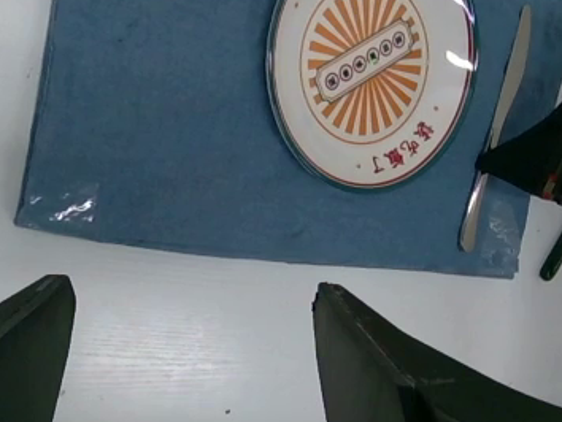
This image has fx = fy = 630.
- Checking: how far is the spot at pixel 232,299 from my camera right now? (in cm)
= 47.6
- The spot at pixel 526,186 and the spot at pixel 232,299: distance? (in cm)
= 26.1
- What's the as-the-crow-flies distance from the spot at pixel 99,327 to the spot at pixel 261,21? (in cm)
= 24.0
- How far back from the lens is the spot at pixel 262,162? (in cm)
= 45.5
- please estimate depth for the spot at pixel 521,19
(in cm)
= 57.0
